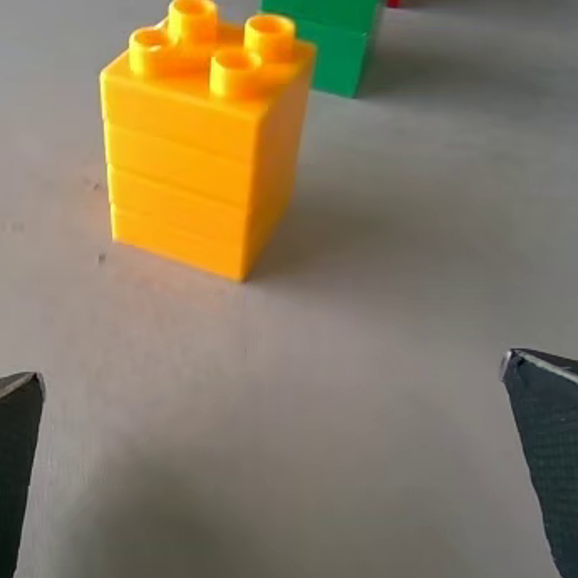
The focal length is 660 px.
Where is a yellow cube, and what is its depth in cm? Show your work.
Pixel: (205, 151)
Edge pixels: (166, 257), (224, 22)
Size in the image = √((224 - 166)² + (257 - 22)²) = 242 px
Physical size ≈ 4.9 cm
Distance from the camera = focal length × physical size / size in the image = 660 × 4.9 / 242 = 13.4 cm
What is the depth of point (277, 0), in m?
0.18
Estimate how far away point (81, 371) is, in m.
0.12
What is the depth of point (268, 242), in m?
0.15
